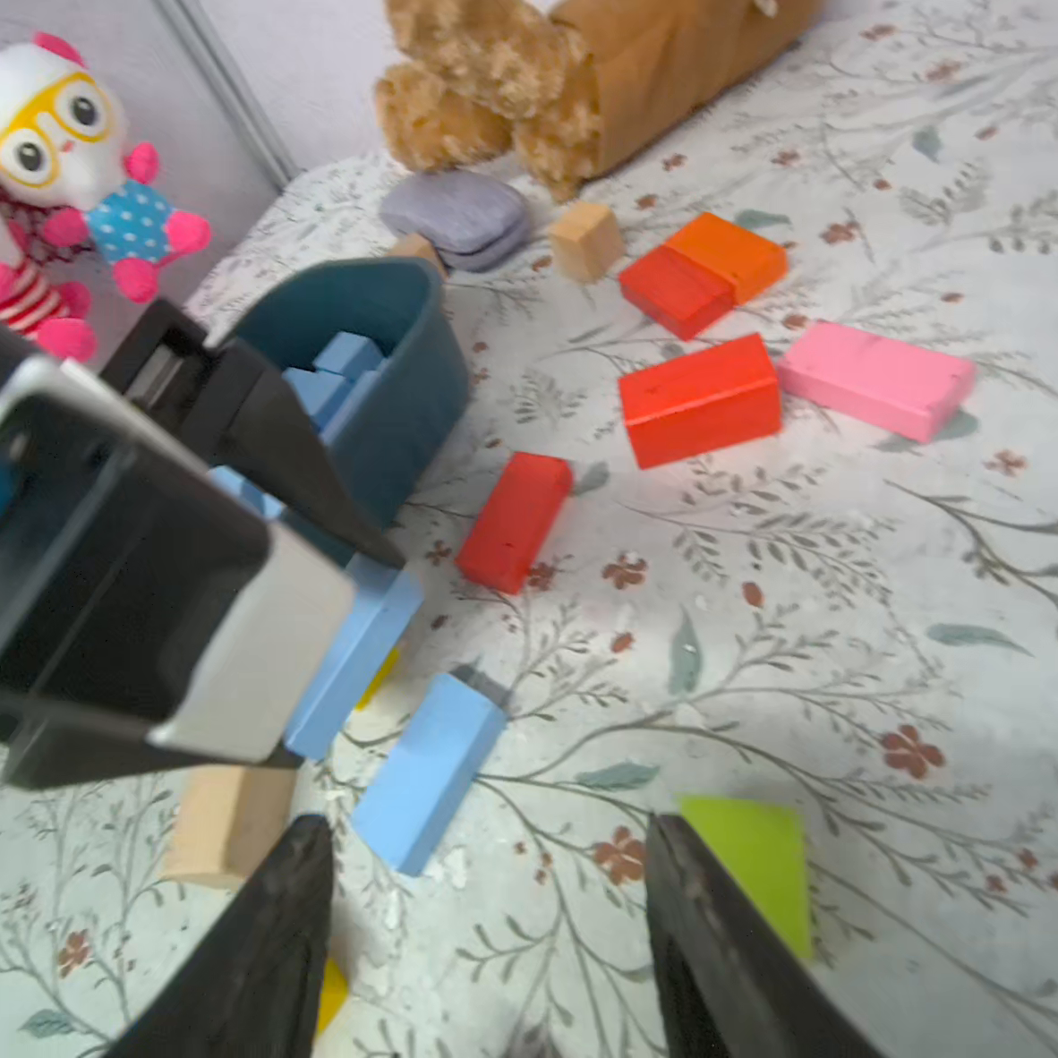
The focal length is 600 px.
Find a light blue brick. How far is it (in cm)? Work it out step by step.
Position in the image: (415, 795)
Edge pixels: (390, 753), (463, 797)
Span in pixels = √((463 - 390)² + (797 - 753)²) = 85 px
Physical span ≈ 3.1 cm
Distance from the camera = focal length · physical span / span in pixels = 600 · 3.1 / 85 = 21.9 cm
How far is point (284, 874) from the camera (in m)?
0.078
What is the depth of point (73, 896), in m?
0.266
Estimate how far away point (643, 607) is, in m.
0.231
